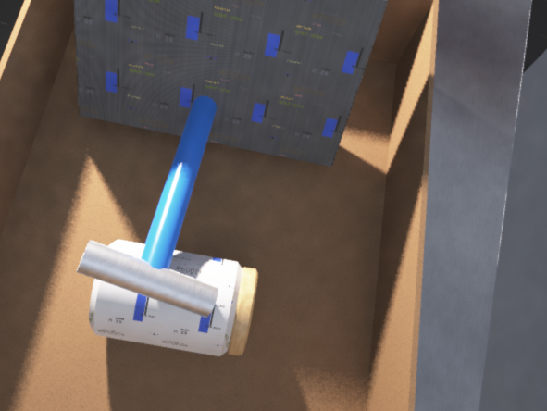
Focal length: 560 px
The hammer at (163, 231) further away than point (299, 277)?

Nope

What's the camera depth reading for point (85, 175)? No need to be exact.

About 599 mm from the camera.

How far away from the viewer does the jar at (176, 322) sit? No need to be exact.

The depth is 480 mm.

Distance from camera to point (214, 24): does it exceed 1300 mm?

Nope

Compared with point (78, 407), is point (53, 80) farther from the camera?

Yep

How far is it from the hammer at (163, 231) over to the jar at (176, 322)? No need to be exact.

Somewhere around 80 mm.

What is the depth value of point (93, 125)? No need to be exact.

Around 620 mm.

Measure how far point (214, 24) and point (299, 277) are from each other. No need to be exact.

It comes to 266 mm.

